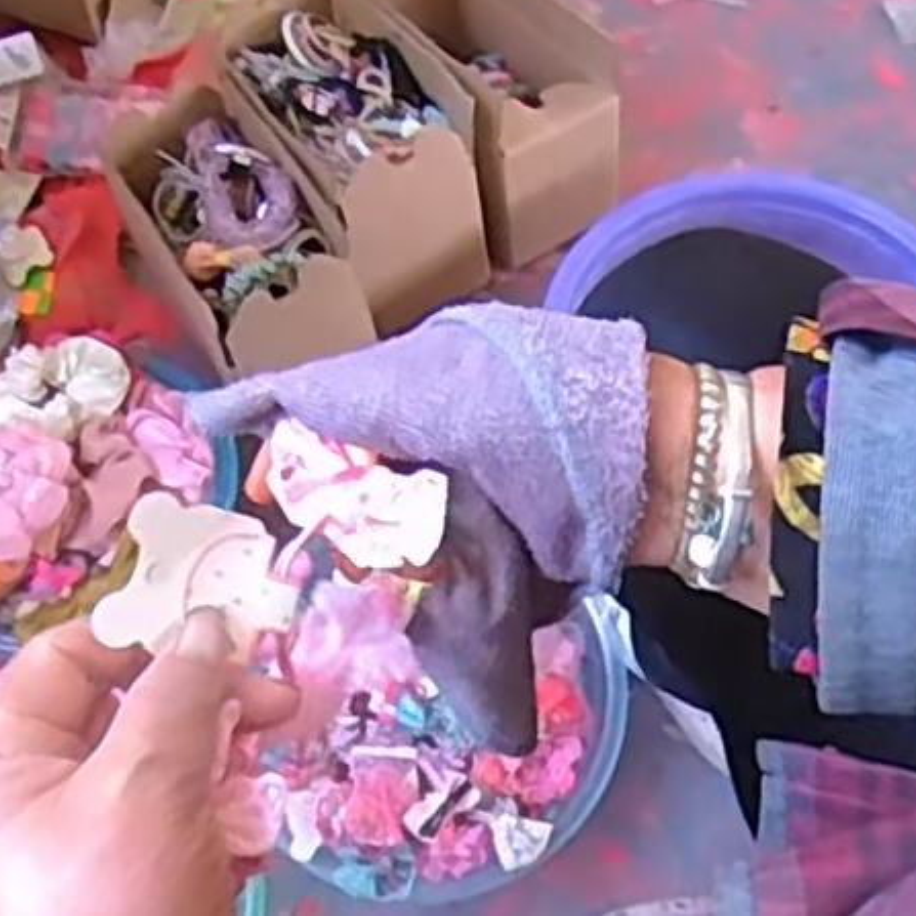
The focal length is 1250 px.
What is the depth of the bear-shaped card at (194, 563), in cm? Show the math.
Edge pixels: (90, 613), (295, 613)
True size ≈ 5.4 cm
Size in pixels = 295 − 90 = 205 px
Depth = focal length × true size ÷ size in pixels = 1250 × 5.4 ÷ 205 = 32.9 cm
